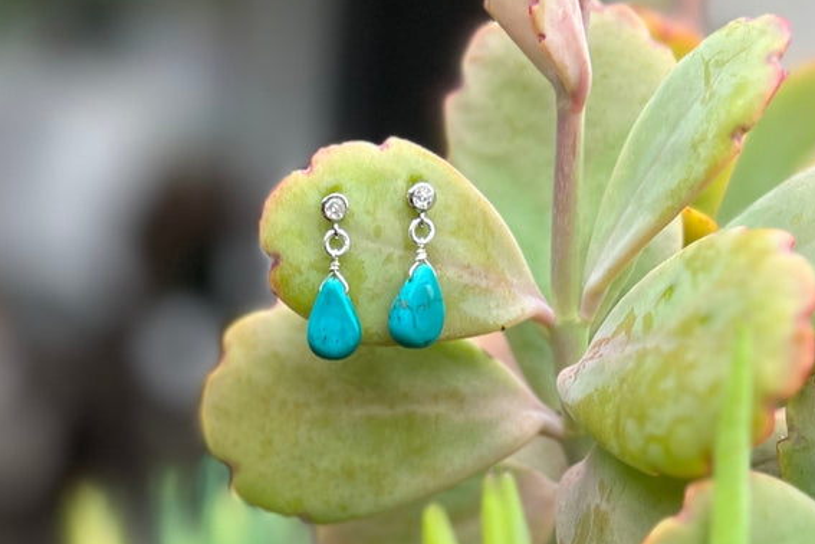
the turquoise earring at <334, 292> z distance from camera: 344 mm
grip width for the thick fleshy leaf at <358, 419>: 28 mm
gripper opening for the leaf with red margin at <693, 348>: 28 mm
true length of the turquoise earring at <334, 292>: 26 mm
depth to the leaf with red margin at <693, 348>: 317 mm
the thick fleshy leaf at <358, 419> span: 58 mm
